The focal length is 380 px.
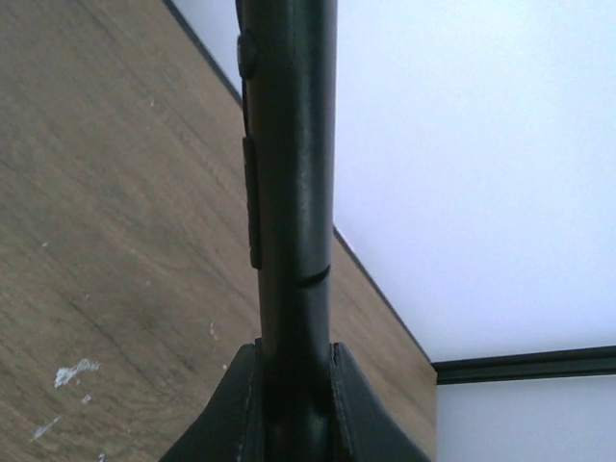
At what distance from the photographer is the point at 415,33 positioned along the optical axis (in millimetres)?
344

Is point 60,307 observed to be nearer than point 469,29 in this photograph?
Yes

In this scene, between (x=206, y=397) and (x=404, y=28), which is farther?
(x=404, y=28)

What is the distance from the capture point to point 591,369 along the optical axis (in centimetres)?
54.9

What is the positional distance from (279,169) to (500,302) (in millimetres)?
579

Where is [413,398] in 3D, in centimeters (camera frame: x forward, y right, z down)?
(52.8, 15.2, 23.8)

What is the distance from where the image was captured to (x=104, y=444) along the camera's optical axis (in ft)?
0.662

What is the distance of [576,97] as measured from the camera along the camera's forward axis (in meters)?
0.346

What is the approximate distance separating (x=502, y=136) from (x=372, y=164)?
14.0 cm

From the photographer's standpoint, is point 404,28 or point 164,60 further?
point 404,28

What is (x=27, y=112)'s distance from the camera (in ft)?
0.716

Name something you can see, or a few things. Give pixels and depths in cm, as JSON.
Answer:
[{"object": "remote control", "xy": [289, 144], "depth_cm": 5.5}]

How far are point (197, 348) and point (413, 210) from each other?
1.048 ft

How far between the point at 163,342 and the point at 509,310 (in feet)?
1.644

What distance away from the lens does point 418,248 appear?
1.696 ft

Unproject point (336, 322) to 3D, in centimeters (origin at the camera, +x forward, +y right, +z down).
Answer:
(42.3, 3.4, 10.4)

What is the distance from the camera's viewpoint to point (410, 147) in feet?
1.383

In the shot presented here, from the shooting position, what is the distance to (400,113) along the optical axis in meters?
0.398
